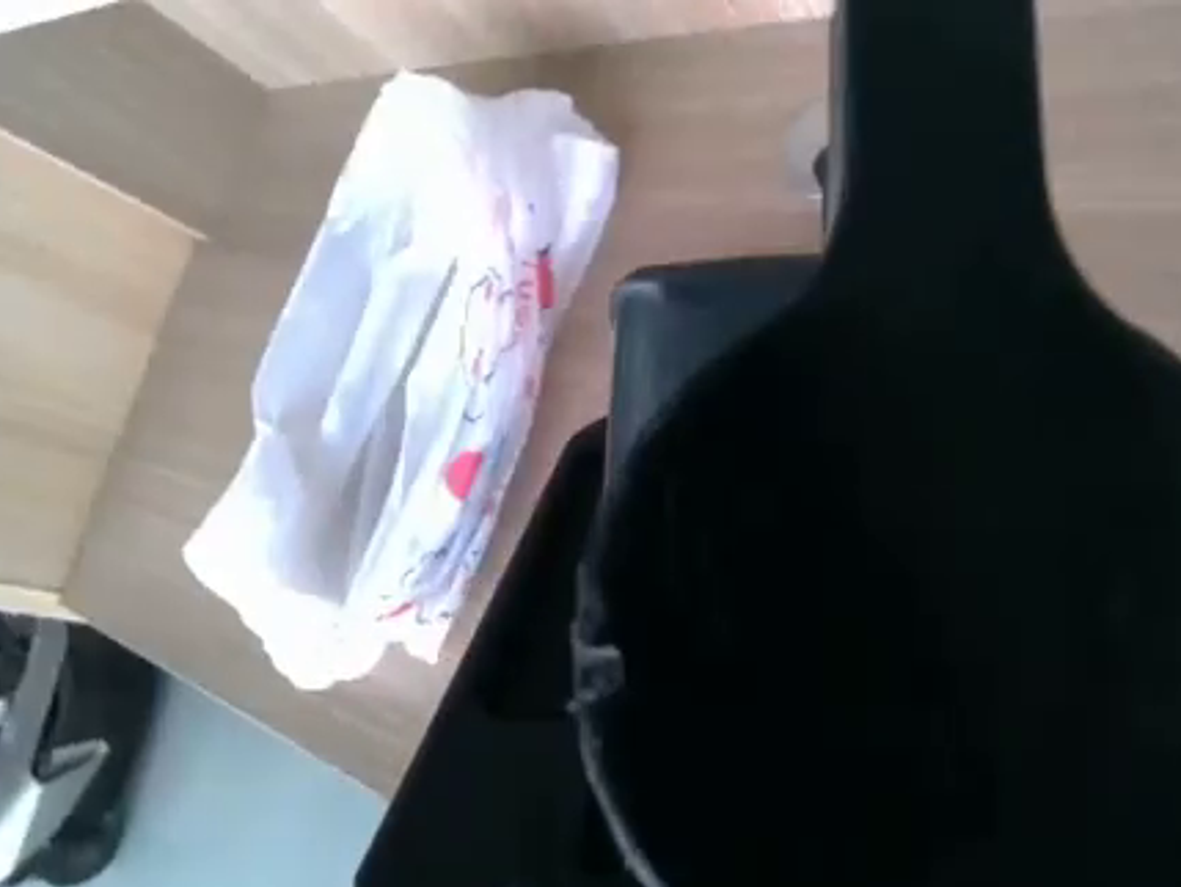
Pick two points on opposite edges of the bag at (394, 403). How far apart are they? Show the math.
Actual span ≈ 36.2 cm
Opposite edges: (284, 674), (521, 93)
Apparent span = sqrt((521 - 284)^2 + (674 - 93)^2) = 627 px
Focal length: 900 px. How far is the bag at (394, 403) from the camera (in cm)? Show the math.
Depth = focal length * actual span / apparent span = 900 * 36.2 / 627 = 52.0 cm
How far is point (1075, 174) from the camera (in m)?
0.393
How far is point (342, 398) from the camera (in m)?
0.569
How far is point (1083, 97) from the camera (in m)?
0.400
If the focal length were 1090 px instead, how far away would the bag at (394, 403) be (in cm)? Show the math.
Depth = focal length * actual span / apparent span = 1090 * 36.2 / 627 = 62.9 cm
